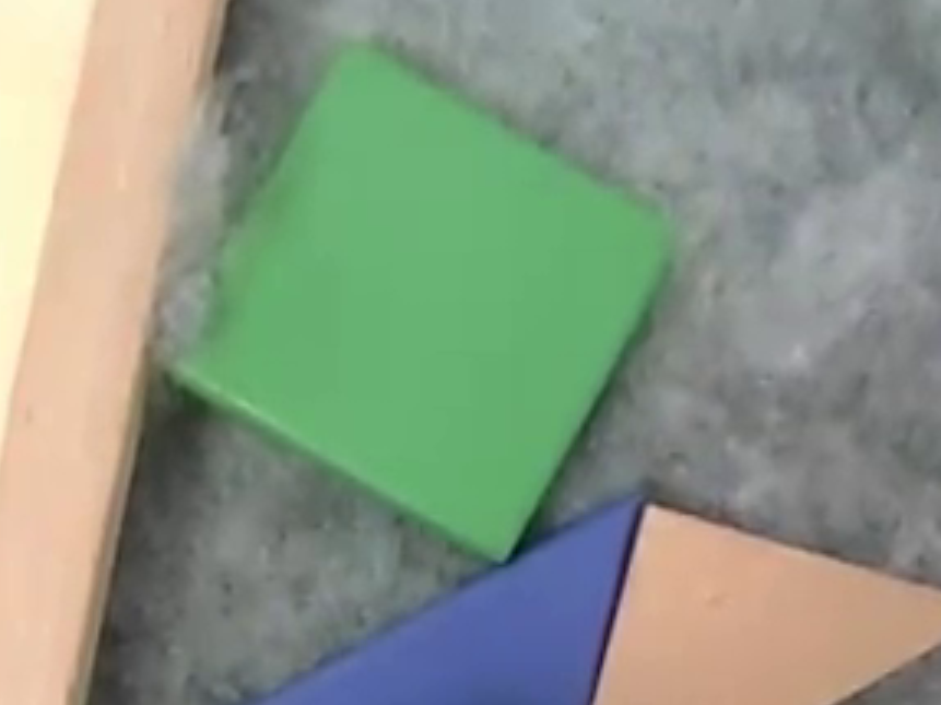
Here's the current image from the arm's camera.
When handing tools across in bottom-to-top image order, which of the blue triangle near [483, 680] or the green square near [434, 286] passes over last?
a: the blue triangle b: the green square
b
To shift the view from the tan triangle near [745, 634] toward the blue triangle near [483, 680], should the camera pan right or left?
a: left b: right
a
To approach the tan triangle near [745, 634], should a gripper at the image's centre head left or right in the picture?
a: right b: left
a
